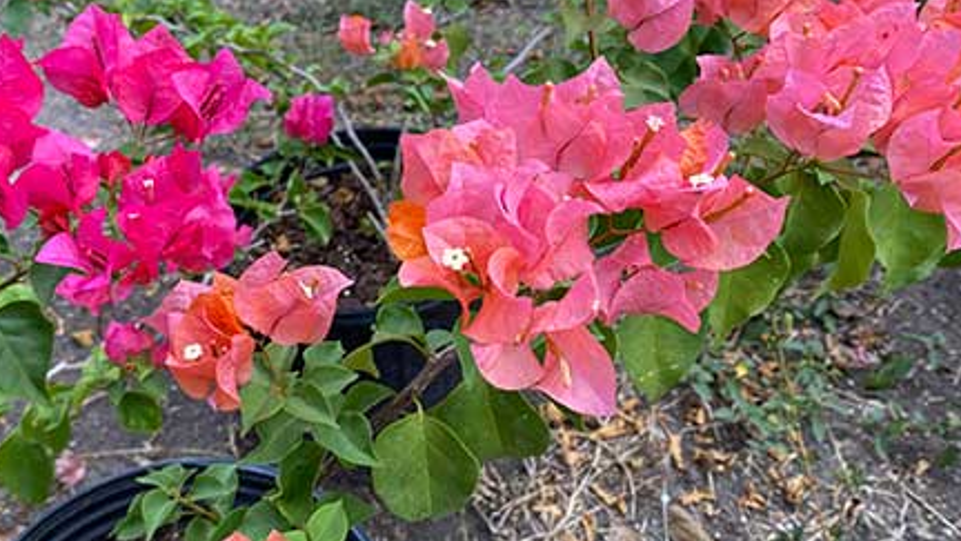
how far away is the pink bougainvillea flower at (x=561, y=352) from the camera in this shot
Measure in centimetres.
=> Around 73.9 centimetres
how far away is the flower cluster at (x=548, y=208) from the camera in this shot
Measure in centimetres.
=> Around 72.1 centimetres
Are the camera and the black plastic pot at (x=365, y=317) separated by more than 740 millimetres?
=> Yes
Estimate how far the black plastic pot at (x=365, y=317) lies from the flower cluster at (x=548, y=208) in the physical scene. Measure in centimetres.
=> Around 62.6 centimetres
